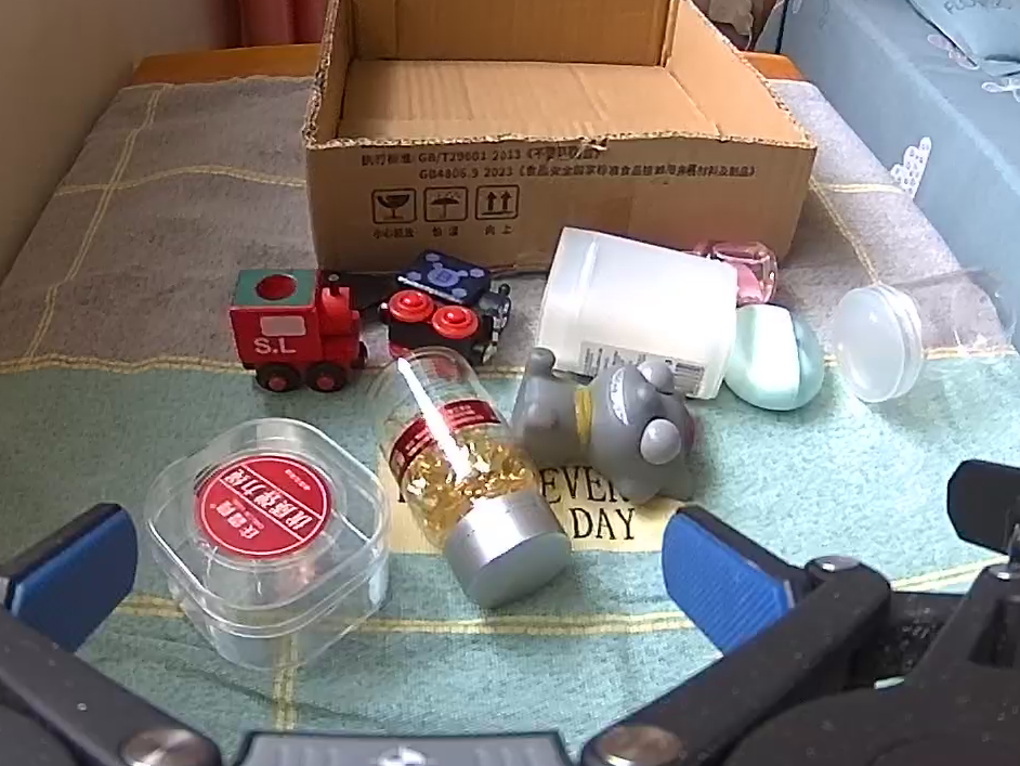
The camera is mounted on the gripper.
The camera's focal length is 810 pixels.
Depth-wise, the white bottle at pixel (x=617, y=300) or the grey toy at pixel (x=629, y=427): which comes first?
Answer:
The grey toy
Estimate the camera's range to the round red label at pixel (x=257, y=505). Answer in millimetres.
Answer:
Around 257 millimetres
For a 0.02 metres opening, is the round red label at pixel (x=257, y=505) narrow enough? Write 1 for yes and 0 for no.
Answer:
0
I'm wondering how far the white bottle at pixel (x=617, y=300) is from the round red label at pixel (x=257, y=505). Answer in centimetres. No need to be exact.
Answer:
Around 17 centimetres
